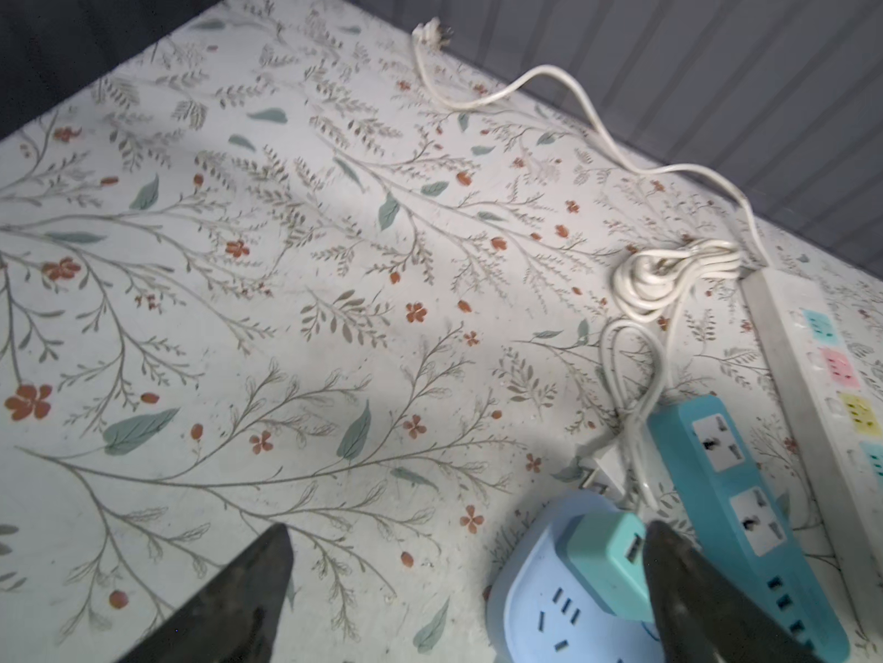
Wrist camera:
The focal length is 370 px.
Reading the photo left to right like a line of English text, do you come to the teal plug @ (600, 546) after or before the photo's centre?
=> After.
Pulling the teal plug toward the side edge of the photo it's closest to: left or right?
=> Right.
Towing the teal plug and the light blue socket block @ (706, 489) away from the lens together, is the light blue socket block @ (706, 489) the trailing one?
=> No.
